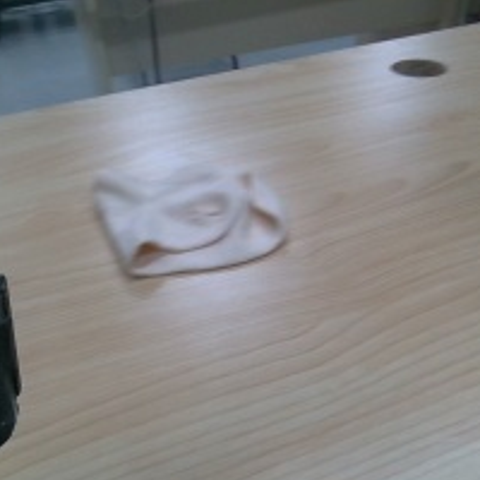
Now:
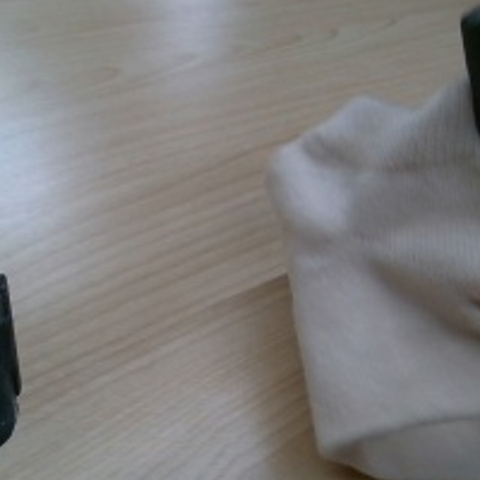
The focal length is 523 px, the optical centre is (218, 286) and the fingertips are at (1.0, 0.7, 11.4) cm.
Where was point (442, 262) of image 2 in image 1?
out of view
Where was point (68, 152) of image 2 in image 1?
[381, 257]
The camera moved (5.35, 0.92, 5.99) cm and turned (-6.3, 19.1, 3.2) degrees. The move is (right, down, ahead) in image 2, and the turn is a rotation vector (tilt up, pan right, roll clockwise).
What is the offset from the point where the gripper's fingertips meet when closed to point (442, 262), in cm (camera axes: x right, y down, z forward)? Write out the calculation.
In image 1: out of view, so can't triangulate
Depth ~ 12.1 cm
Right of the camera = (x - centre x) * depth / focal length = (442 - 218) * 12.1 / 523 = 5.2 cm
Down from the camera = (y - centre y) * depth / focal length = (262 - 286) * 12.1 / 523 = -0.6 cm
From the fingertips = (right, down, depth) - fingertips = (5.2, -0.6, 12.1) - (1.0, 0.7, 11.4) = (4.2, -1.3, 0.7) cm
Would the fingertips close on that exact spot? maybe
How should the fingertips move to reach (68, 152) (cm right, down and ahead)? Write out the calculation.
In image 1: (381, 257)
Lens distortion: small
With the camera's turn undone = (381, 257) rotated by (6.3, -19.1, -3.2) degrees = (199, 197)
Shift in x = 199 - 68 = 131 px
Pixels from centre = 199 - 218 = -19 px
Depth = (focal length * move right - pixels from centre * move ahead) / shift = (523 * 5.35 - (-19) * 5.99) / 131 = (2798.05 - (-113.81)) / 131 = 2911.86 / 131 = 22.2 cm
Right of the camera = (x - centre x) * depth / focal length = (68 - 218) * 22.2 / 523 = -6.4 cm
Down from the camera = (y - centre y) * depth / focal length = (152 - 286) * 22.2 / 523 = -5.7 cm
From the fingertips = (right, down, depth) - fingertips = (-6.4, -5.7, 22.2) - (1.0, 0.7, 11.4) = (-7.4, -6.4, 10.8) cm
Would the fingertips close on that exact spot? no
